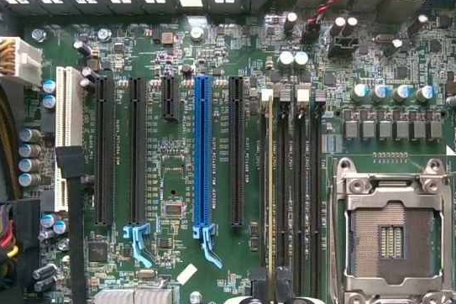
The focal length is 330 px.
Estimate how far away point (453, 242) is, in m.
0.20
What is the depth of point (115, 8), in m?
0.20
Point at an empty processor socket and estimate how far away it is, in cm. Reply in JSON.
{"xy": [392, 240], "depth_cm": 20.4}
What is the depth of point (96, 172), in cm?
20.3
